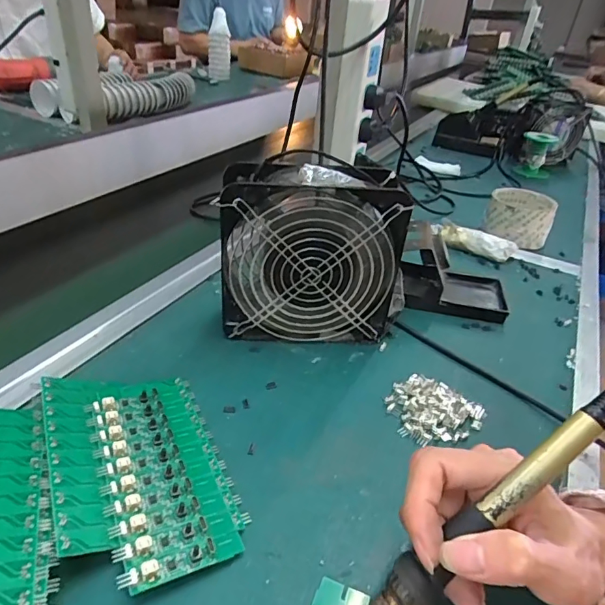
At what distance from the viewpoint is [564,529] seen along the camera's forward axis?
0.21 m

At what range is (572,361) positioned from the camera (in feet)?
1.45

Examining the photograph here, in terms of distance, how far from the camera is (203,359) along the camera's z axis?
40.2 centimetres

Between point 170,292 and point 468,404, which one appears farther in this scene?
point 170,292

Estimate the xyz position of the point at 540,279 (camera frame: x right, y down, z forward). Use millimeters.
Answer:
(290, -28, 568)

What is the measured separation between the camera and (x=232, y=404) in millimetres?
360

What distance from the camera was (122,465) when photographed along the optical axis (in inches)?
11.23

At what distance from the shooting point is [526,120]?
3.455 feet

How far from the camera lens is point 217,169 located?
0.82 meters

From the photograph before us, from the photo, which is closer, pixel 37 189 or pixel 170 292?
pixel 170 292

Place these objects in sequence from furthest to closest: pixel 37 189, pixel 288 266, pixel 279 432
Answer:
pixel 37 189, pixel 288 266, pixel 279 432

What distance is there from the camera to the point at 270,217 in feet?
1.17

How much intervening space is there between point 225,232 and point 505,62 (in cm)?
181.0

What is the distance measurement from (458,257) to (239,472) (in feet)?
1.37

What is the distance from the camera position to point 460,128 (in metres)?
1.01

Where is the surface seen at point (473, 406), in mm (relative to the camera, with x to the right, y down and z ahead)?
(137, 84, 372)

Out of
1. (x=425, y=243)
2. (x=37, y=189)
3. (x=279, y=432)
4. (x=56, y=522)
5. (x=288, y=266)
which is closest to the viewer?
(x=56, y=522)

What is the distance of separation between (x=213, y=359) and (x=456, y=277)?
296mm

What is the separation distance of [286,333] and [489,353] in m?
0.19

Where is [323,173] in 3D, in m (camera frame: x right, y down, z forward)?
(0.016, -0.098, 0.352)

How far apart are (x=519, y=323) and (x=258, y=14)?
206.3 cm

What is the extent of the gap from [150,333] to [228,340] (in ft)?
0.24

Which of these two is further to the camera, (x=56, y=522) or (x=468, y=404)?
(x=468, y=404)
